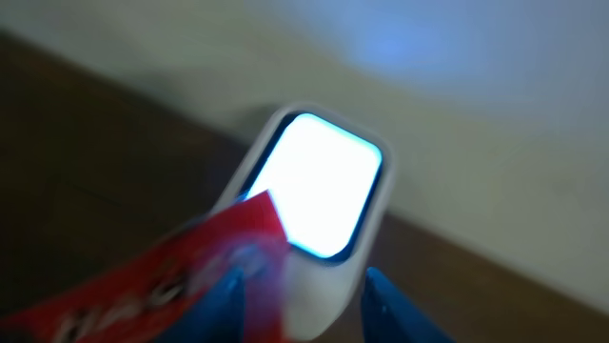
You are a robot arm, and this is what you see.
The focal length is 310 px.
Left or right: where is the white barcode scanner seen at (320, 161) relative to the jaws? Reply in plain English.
In this image, the white barcode scanner sits on the gripper's right.
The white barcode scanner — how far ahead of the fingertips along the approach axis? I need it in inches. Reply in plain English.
The approach depth from the fingertips to the white barcode scanner is about 5 inches.
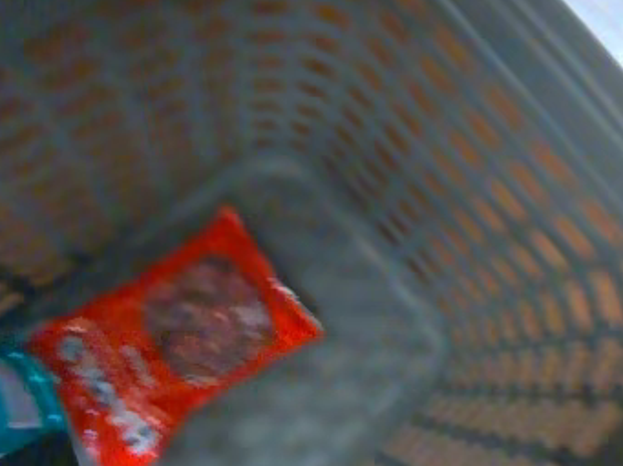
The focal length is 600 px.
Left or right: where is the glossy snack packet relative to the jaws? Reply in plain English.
In this image, the glossy snack packet sits on the gripper's left.
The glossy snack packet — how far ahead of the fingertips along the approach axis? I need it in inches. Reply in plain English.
The approach depth from the fingertips to the glossy snack packet is about 11 inches.
